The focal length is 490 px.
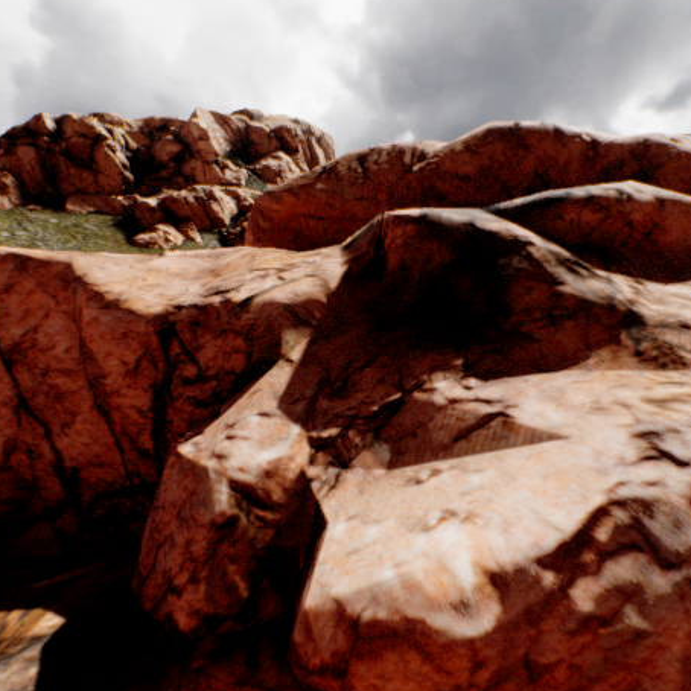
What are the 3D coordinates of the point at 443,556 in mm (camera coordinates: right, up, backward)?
(1428, -3036, -6954)

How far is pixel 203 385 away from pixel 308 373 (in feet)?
12.0

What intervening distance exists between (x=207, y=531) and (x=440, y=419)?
5567 millimetres

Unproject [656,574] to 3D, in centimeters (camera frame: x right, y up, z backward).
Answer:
(408, -300, -616)

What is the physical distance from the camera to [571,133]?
18.9 m

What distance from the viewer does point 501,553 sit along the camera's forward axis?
6763mm

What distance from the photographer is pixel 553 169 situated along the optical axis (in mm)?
18535

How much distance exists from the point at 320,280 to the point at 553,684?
12.9 m

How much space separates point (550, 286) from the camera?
12963 millimetres

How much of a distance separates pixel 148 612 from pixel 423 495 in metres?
6.89

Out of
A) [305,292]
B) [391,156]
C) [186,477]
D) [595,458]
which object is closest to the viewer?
[595,458]

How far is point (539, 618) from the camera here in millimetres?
5904

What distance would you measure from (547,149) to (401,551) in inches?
670

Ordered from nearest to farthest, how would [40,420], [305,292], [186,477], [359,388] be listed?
[186,477] → [359,388] → [305,292] → [40,420]

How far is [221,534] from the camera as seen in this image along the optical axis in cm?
1020

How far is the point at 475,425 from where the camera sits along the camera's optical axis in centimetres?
1054

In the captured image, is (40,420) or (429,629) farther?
(40,420)

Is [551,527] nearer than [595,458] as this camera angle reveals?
Yes

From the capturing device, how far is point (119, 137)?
6813 cm

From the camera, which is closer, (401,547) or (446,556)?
(446,556)

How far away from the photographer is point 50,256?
62.6ft

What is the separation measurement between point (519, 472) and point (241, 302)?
10402 mm

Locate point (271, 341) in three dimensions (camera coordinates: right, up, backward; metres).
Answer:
(-2.15, 0.11, -14.55)
